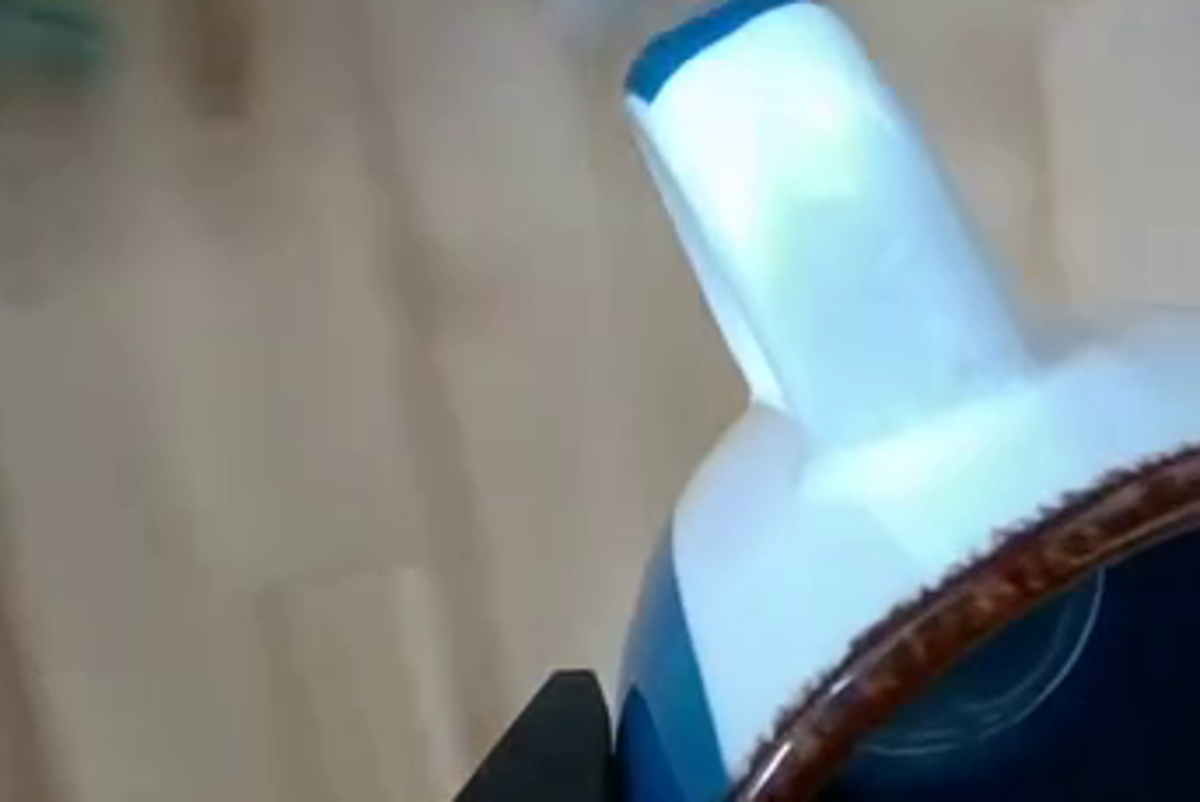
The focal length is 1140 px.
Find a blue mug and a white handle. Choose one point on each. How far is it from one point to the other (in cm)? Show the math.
Blue mug: at (1156, 586), depth ≈ 11.0 cm
White handle: at (855, 292), depth ≈ 7.7 cm
Offset across the image ≈ 4.5 cm
Depth offset = 11.0 − 7.7 = 3.3 cm
Straight-line distance = √(offset across the image² + depth offset²) = √(4.5² + 3.3²) = 5.6 cm
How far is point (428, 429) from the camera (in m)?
0.225
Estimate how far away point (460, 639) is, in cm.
23.2
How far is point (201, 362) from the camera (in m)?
0.224
